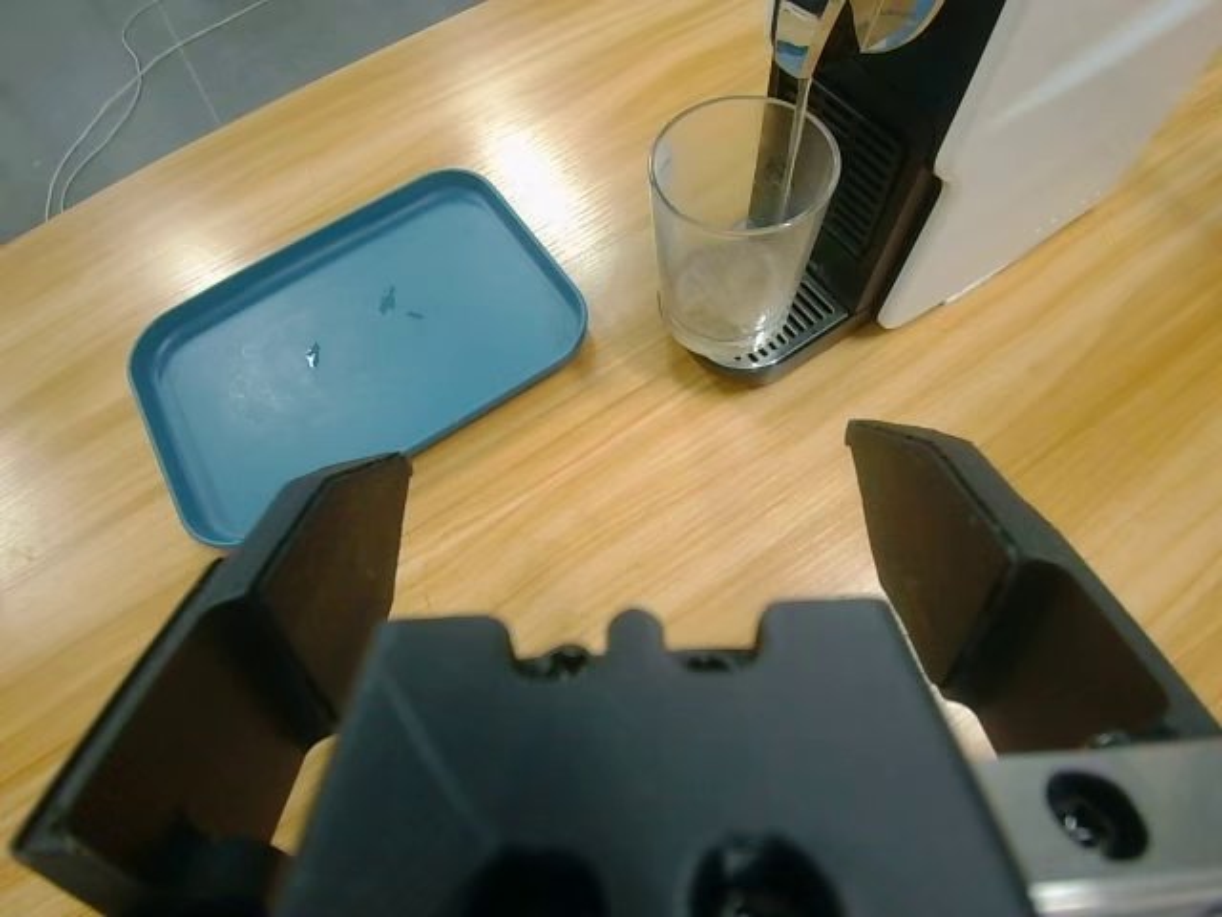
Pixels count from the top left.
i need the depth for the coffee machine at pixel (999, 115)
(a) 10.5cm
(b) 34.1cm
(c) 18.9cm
c

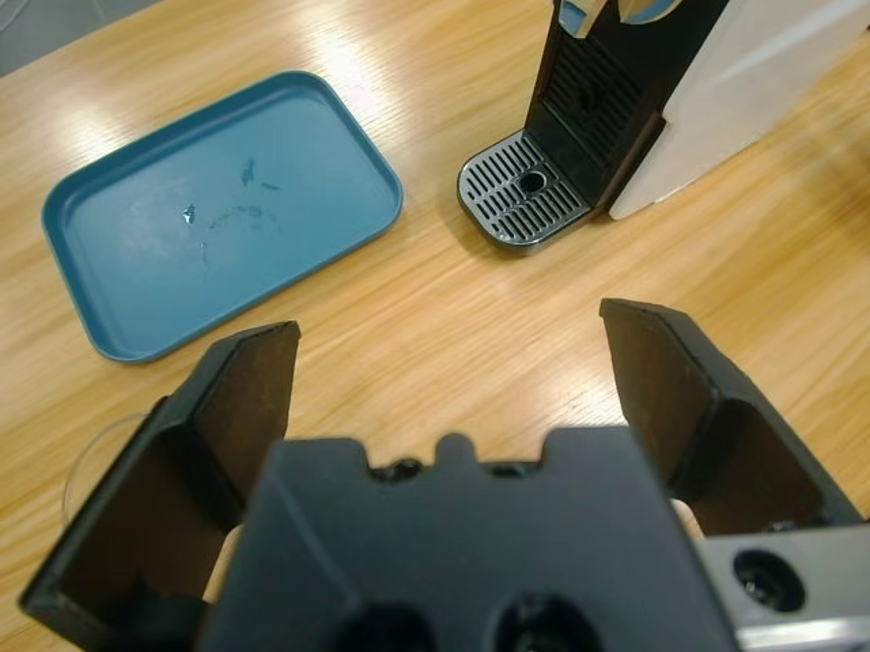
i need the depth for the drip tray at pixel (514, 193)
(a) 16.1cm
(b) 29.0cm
b

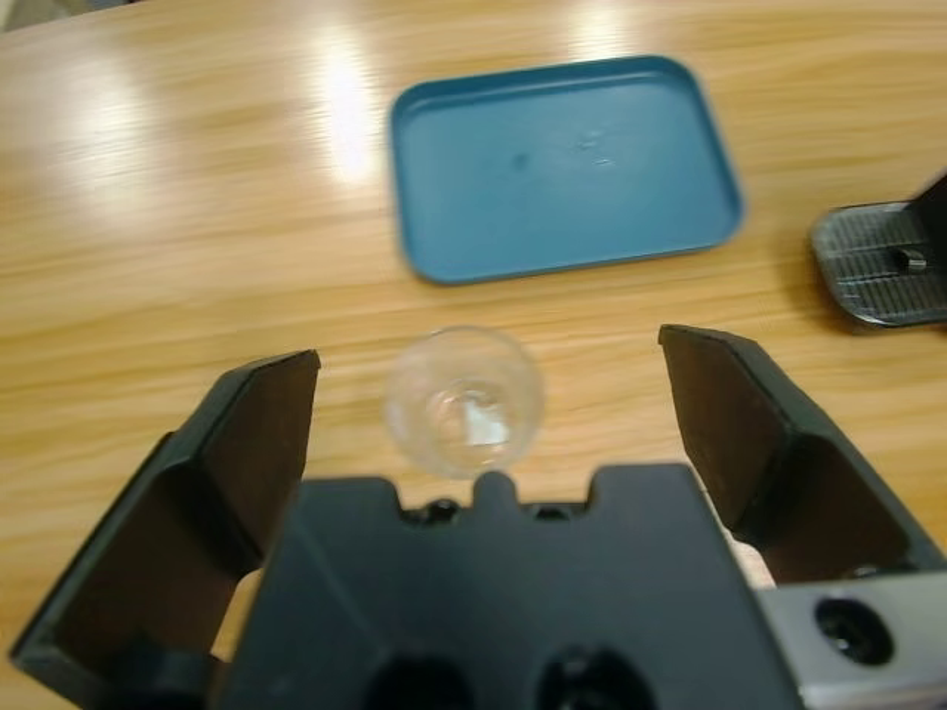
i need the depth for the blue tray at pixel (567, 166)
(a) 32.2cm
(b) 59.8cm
a

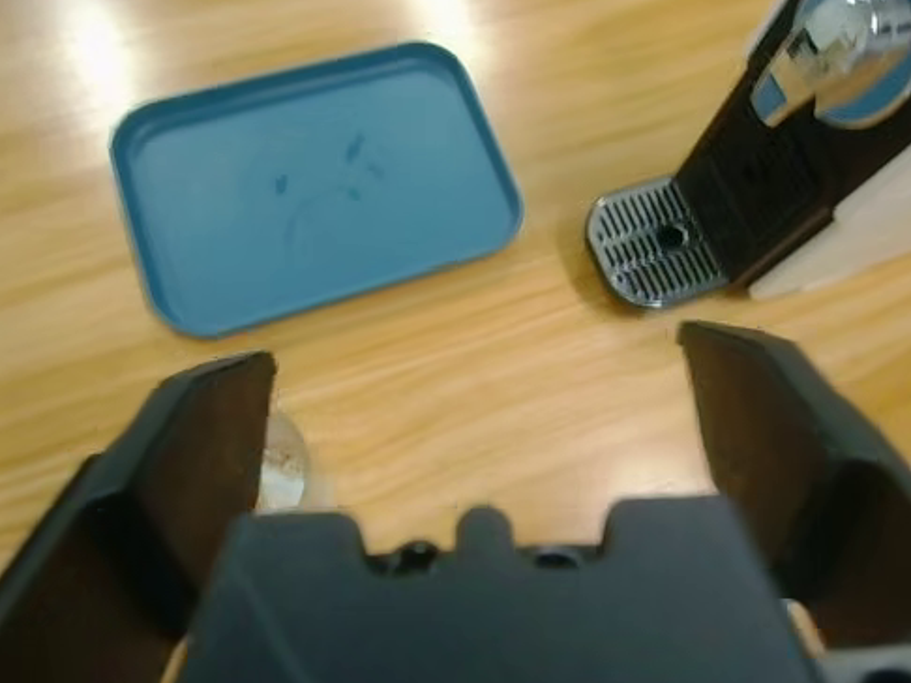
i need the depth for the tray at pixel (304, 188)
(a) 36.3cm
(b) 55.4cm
a

